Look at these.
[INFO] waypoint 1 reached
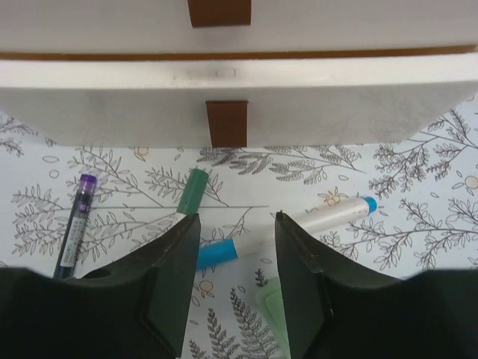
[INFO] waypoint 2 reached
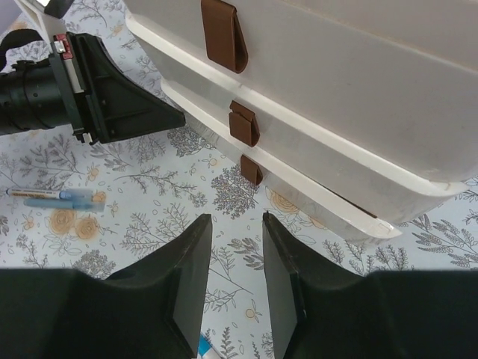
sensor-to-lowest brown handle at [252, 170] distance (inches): 11.5
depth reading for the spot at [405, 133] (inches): 4.9
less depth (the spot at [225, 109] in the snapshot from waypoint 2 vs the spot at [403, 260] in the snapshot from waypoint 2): spot at [225, 109] in the snapshot from waypoint 2
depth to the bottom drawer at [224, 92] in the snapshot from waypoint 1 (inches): 5.3
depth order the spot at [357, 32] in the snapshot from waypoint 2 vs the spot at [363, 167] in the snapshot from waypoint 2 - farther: spot at [363, 167] in the snapshot from waypoint 2
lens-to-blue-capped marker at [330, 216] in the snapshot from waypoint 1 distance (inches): 7.3
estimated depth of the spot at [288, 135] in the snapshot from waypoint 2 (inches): 7.5
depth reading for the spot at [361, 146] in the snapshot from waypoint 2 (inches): 6.0
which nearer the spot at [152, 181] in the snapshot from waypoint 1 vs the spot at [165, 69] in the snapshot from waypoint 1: spot at [165, 69] in the snapshot from waypoint 1
